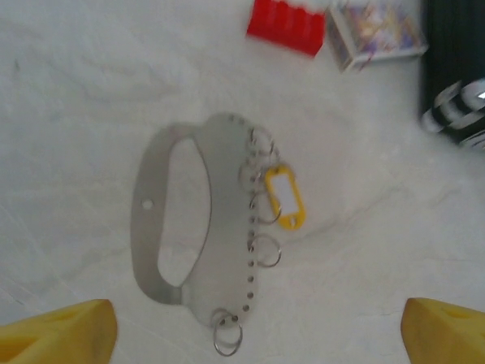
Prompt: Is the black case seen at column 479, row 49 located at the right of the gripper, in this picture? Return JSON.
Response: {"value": true}

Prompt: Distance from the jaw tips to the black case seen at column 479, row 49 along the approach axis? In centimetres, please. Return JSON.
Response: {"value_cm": 21.0}

